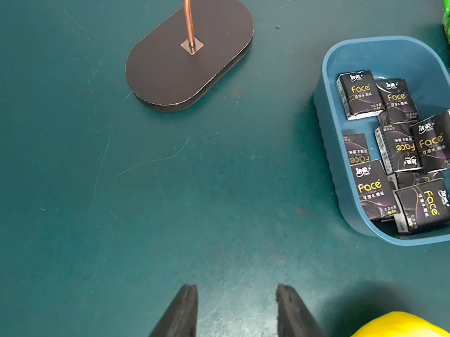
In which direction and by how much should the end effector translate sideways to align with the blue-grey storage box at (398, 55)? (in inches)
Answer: 8.3 inches right
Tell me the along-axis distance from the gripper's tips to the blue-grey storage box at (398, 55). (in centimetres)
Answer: Approx. 26.8 centimetres
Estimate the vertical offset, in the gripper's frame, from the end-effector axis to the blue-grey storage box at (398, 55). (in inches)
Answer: 3.2 inches up
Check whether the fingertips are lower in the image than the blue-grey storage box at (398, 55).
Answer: Yes
